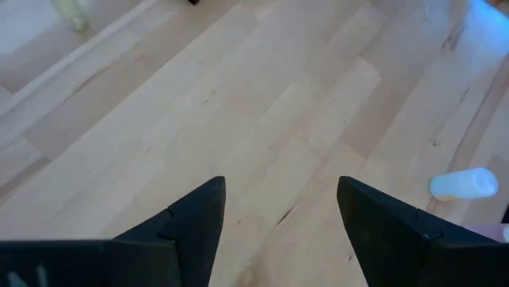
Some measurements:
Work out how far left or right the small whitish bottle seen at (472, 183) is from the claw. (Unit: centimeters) Right: 22.6 cm
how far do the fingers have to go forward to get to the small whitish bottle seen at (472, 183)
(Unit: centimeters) 15.2 cm
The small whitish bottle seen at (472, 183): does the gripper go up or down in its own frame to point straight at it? Down
